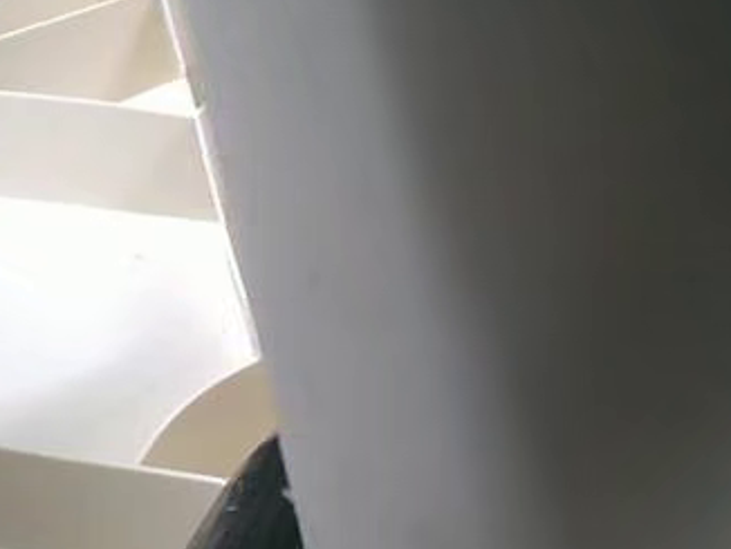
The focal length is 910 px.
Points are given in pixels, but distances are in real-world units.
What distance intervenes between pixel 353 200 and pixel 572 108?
0.014m

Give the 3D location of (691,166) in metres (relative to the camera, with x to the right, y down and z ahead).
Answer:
(0.016, -0.005, 0.044)

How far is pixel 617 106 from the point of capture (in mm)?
44

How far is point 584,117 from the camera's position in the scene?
44mm

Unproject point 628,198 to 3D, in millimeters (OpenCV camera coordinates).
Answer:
(13, -4, 45)

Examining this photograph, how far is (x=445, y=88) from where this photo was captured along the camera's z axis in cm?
4.7

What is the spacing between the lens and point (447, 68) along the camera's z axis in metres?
0.046

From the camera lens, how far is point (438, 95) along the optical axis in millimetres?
47

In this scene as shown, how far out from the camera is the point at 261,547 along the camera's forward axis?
0.212ft

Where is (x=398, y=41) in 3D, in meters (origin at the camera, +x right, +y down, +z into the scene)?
(0.002, -0.012, 0.047)

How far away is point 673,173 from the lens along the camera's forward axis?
4.4 cm

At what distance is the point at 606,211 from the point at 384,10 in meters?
0.015

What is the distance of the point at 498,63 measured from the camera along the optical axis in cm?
4.5

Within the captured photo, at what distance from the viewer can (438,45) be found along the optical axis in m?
0.046
